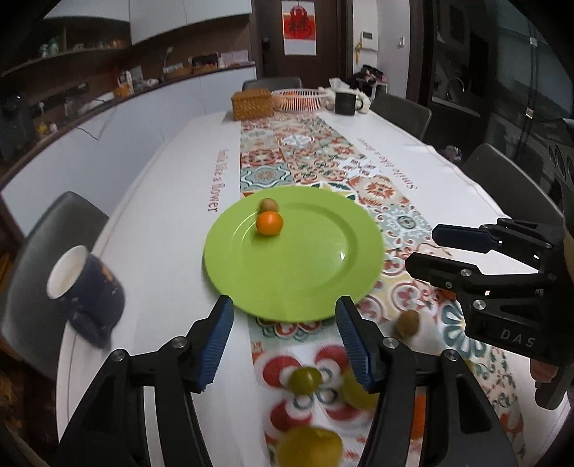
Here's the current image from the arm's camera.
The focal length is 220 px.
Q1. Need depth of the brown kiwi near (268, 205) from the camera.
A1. About 0.293m.

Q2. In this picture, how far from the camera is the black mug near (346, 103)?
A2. Roughly 0.722m.

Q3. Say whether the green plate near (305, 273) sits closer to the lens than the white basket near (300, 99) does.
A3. yes

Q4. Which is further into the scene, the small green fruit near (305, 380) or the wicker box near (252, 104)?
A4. Farther: the wicker box

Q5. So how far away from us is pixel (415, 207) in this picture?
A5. I'd say 0.332m.

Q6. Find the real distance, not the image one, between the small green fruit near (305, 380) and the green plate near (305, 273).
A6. 0.121m or so.

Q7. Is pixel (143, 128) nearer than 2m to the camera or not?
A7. yes

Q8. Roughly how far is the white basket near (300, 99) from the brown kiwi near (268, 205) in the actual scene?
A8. approx 0.683m

